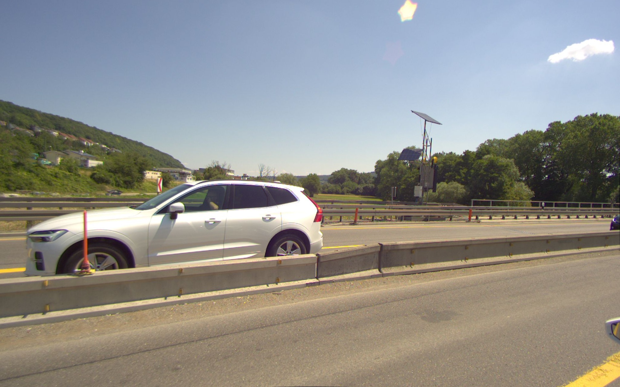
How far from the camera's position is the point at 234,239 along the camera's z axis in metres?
5.22

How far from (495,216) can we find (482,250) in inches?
628

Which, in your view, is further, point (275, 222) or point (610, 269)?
point (610, 269)

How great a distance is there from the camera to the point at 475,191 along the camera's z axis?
79.2 meters

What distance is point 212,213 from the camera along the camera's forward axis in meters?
5.09

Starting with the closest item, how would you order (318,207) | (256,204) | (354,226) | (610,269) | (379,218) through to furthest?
(256,204) < (318,207) < (610,269) < (354,226) < (379,218)

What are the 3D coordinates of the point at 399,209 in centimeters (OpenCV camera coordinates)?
(465, 71, 1699)

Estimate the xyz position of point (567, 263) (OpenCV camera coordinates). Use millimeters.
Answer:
(5687, 1463, 7084)

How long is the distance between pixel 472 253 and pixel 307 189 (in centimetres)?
382

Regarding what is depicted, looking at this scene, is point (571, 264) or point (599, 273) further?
point (571, 264)

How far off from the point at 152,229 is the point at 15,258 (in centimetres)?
376

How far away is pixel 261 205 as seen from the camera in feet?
18.4

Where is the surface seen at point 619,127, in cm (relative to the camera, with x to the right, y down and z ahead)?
(7562, -1622, 7834)

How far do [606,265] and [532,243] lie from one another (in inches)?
54.2

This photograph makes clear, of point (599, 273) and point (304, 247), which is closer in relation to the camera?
point (304, 247)

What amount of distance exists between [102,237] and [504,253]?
7847 mm

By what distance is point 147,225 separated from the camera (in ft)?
15.0

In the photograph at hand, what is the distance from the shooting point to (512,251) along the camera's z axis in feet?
24.4

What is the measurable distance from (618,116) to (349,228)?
9781 cm

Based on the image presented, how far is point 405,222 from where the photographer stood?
15714 mm

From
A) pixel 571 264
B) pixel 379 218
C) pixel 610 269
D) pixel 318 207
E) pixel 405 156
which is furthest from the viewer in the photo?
pixel 405 156

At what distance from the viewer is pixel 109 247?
457 cm

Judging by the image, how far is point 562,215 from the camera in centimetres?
2412
